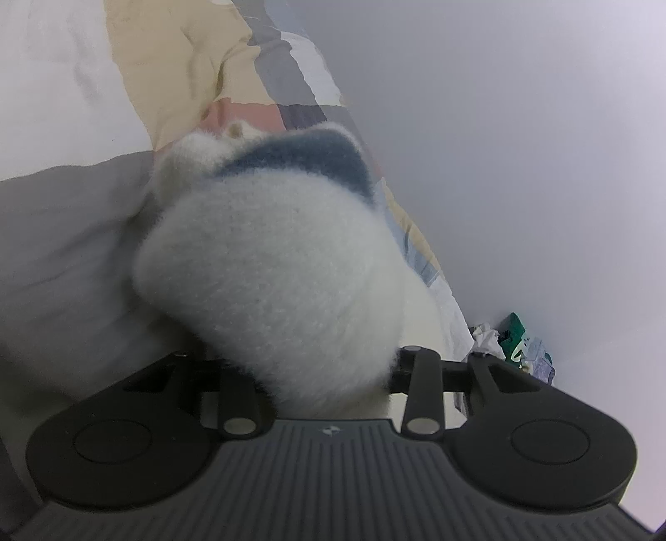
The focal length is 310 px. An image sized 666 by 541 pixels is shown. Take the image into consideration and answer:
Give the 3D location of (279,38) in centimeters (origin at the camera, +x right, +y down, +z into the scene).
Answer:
(-9.8, -42.2, 44.4)

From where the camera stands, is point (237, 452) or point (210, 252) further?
point (210, 252)

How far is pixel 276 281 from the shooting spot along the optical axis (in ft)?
0.290

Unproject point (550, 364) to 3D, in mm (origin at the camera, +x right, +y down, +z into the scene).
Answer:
(1082, 464, 1228)

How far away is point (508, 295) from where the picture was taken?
49.47 inches

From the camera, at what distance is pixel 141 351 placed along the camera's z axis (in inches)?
5.27

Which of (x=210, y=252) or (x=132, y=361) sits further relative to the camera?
(x=132, y=361)

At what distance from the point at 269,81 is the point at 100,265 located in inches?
13.60

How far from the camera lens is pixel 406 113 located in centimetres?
103.7

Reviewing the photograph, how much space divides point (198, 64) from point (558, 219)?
4.342 feet

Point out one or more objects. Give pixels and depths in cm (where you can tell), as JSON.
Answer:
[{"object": "grey sheet", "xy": [62, 250]}, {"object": "plain wall", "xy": [520, 146], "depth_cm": 95.7}, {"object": "fluffy white garment", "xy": [270, 266], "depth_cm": 8.9}, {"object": "patchwork quilt", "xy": [249, 63], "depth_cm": 32.4}]

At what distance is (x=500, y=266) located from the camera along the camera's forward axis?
1.204 m

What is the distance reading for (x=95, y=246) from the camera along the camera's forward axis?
0.125 meters

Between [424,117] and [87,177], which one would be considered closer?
[87,177]

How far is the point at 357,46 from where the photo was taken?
37.65 inches

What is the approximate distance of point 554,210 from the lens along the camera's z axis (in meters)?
1.020

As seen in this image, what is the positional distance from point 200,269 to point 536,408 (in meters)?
0.100

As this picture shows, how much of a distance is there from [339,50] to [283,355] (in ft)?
4.089
